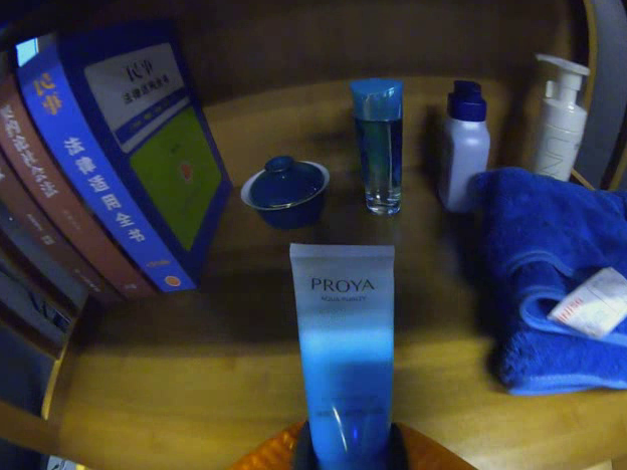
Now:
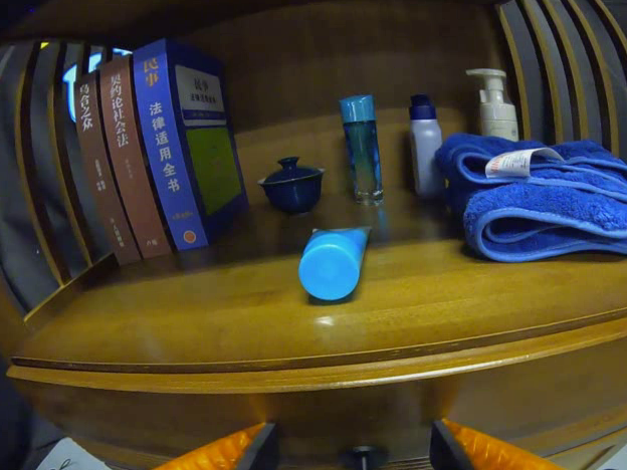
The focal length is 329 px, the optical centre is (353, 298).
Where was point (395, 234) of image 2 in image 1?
[419, 315]
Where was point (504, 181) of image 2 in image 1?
[565, 332]
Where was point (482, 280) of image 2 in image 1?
[499, 426]
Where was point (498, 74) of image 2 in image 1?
[579, 71]
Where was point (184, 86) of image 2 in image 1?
[109, 92]
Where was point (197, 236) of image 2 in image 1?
[181, 280]
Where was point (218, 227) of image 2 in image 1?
[200, 256]
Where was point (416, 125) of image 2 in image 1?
[457, 126]
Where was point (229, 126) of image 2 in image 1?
[194, 101]
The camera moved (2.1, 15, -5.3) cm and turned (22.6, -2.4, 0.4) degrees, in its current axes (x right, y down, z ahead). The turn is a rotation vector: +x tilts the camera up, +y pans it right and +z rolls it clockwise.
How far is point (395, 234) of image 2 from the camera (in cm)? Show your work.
In image 1: (419, 315)
Lens distortion: too large to triangulate
Depth ≈ 24.5 cm
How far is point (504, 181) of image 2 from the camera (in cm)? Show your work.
In image 1: (565, 332)
Lens distortion: too large to triangulate
Depth ≈ 17.0 cm
